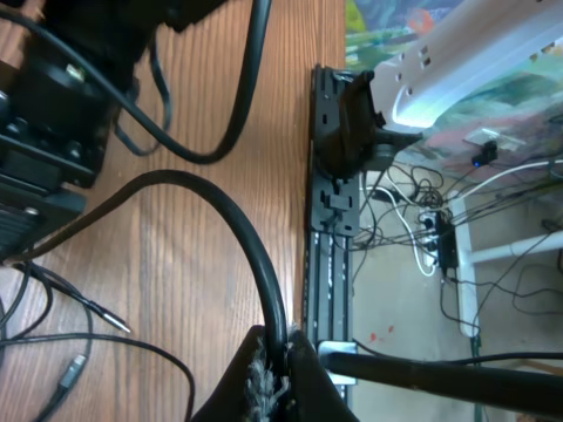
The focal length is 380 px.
From the lens, pixel (x=388, y=31) is about 1.036 m away.
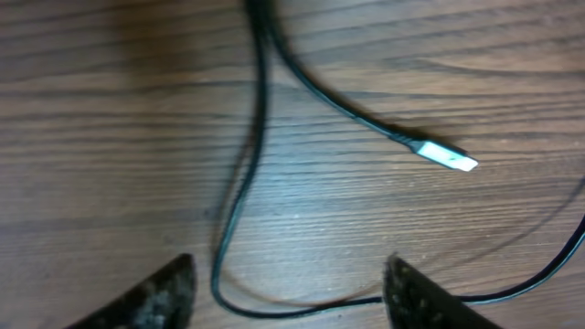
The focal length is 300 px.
From the lens, pixel (x=139, y=226) is about 0.160 m away.
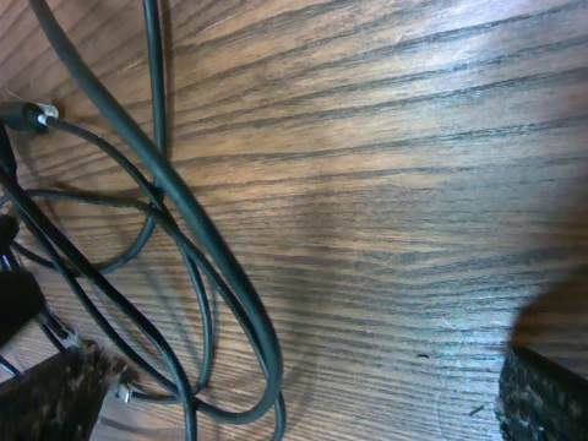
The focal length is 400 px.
From the lens, pixel (x=576, y=306) is about 0.086 m away.
